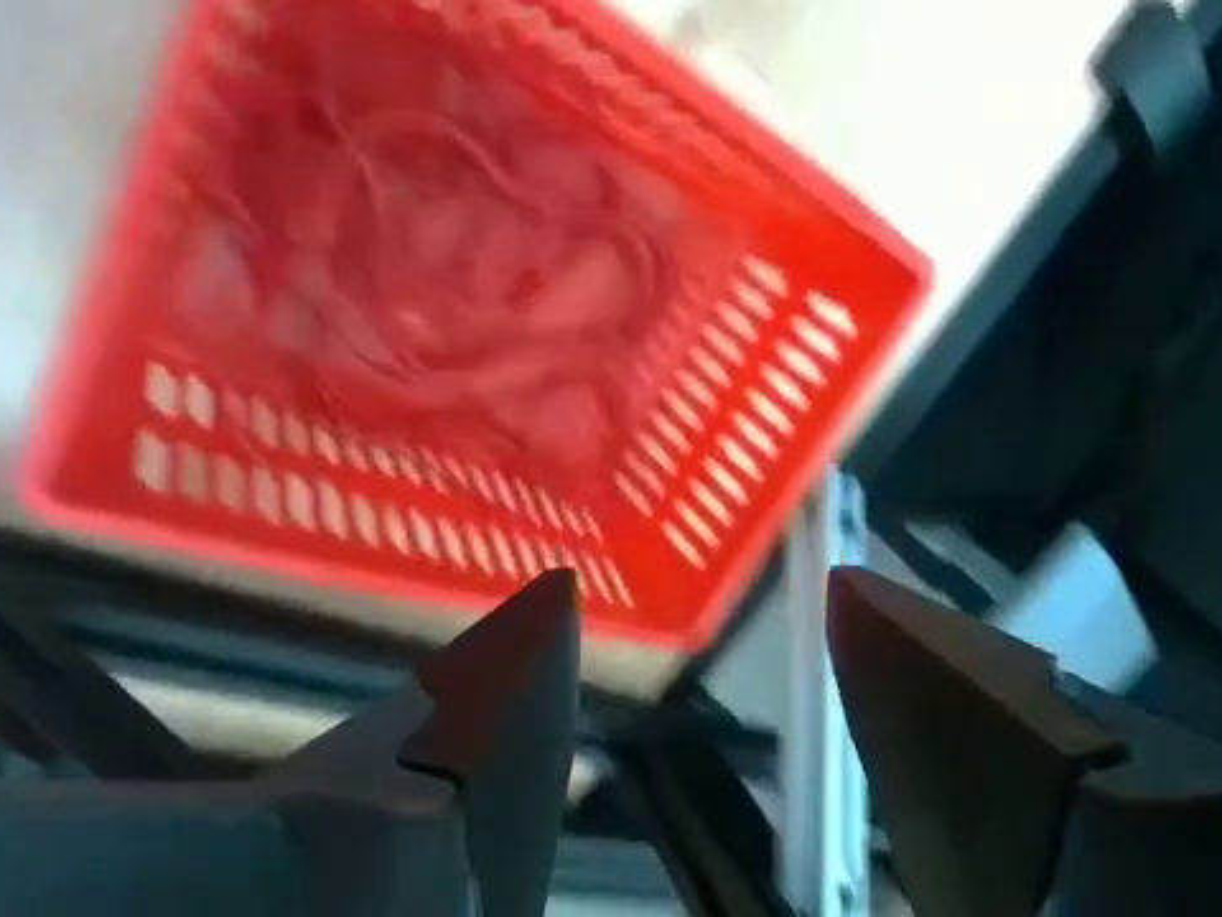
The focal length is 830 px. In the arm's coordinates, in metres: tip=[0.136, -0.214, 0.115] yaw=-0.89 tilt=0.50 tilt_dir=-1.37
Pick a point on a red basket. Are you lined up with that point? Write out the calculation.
Red basket: at (495, 306)
Where the gripper would land: (450, 307)
Offset right in the image ≈ 0.012 m
Offset up in the image ≈ -0.002 m
Image right, in the arm's axes = (cos(yaw), sin(yaw)) = (cos(-0.89), sin(-0.89)) = (0.629, -0.777)
Image up, in the arm's axes = (-sin(yaw), cos(yaw)) = (0.777, 0.629)
Move = offset right × image right + offset up × image up = 0.012 × (0.629, -0.777) + (-0.002) × (0.777, 0.629) = (0.006, -0.011) m
New position = tip + move = (0.136, -0.214) + (0.006, -0.011) = (0.142, -0.225) m
Length of the move = √(0.006² + (-0.011)²) = 0.013 m
Lined up (within 0.02 m)? 0.013 < 0.02, so yes
